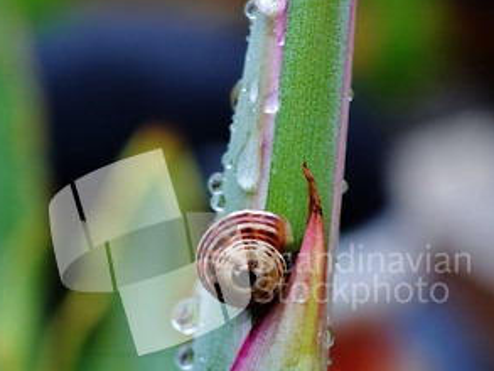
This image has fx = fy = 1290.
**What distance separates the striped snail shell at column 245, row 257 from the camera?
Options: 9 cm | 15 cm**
15 cm

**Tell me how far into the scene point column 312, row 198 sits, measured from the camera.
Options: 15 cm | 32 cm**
15 cm

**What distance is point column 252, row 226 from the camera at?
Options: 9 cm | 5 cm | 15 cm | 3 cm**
15 cm

